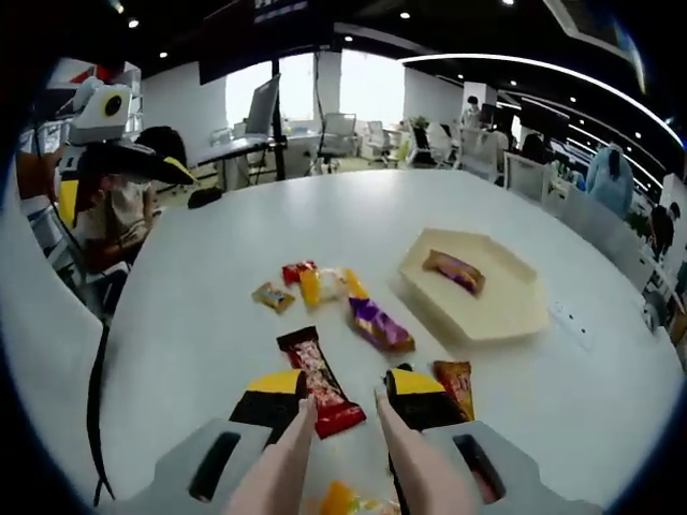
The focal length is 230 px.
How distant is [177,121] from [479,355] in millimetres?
4708

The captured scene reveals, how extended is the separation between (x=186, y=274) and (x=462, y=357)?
48.8 cm

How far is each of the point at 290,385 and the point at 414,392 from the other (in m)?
0.05

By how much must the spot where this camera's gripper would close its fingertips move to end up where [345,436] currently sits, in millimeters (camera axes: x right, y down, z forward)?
(-13, 100, 37)

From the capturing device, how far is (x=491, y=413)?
169 mm

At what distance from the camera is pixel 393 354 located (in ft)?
0.81

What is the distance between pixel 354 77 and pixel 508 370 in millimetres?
5958

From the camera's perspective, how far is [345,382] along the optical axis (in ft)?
0.70

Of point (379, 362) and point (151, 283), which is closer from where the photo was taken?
point (379, 362)

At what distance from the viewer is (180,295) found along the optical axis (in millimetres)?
315

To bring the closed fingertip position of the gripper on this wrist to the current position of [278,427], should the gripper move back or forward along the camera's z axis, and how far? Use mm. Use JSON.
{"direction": "back", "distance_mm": 73}

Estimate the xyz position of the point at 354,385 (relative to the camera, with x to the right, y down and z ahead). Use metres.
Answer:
(0.008, 0.123, 0.211)

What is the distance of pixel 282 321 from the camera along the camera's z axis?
0.29 m

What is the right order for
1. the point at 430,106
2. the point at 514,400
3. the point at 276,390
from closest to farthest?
1. the point at 276,390
2. the point at 514,400
3. the point at 430,106

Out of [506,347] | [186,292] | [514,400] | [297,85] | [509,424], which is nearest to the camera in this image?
[509,424]

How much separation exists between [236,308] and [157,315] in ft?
0.50

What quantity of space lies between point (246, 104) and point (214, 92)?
0.72 m

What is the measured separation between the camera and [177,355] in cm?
21.6

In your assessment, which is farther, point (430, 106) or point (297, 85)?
point (430, 106)

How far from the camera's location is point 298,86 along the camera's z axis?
12.065 feet

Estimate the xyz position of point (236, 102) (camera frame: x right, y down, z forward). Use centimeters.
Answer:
(-206.8, -306.2, 306.2)

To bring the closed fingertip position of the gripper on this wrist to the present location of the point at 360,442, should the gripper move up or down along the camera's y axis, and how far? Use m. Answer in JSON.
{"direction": "down", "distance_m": 0.104}

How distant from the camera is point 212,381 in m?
0.20

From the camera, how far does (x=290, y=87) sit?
11.822 feet

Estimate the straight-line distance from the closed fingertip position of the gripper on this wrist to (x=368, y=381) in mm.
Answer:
111

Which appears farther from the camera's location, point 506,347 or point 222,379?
point 506,347

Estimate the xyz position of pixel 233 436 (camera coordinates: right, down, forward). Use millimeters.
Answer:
(-33, 50, 47)
